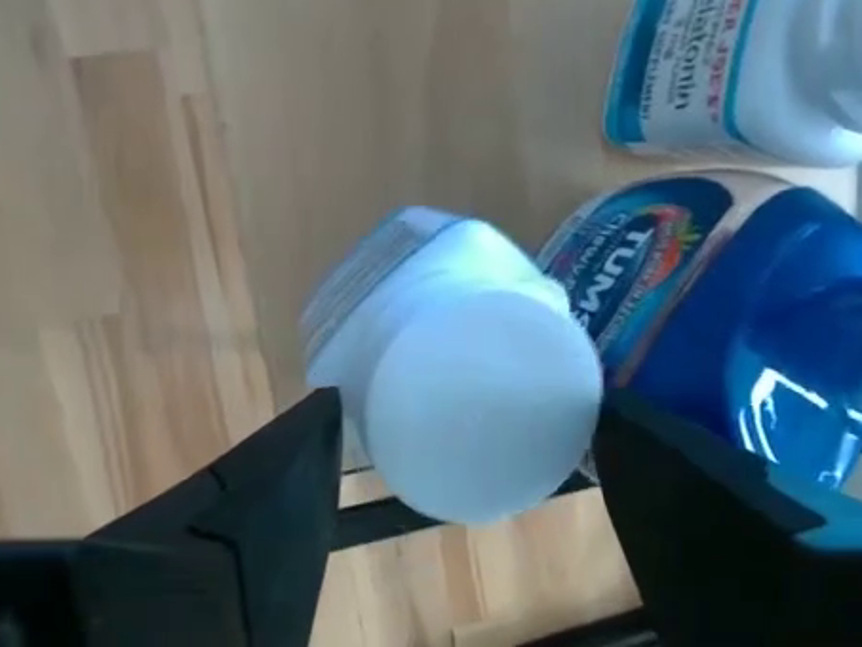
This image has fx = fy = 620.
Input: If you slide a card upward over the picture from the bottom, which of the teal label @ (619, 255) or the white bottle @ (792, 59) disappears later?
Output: the white bottle
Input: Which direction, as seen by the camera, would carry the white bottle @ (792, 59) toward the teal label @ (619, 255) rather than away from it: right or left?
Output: left
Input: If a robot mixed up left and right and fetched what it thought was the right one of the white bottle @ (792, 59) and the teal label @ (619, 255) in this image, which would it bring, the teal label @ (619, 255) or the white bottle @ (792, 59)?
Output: the teal label
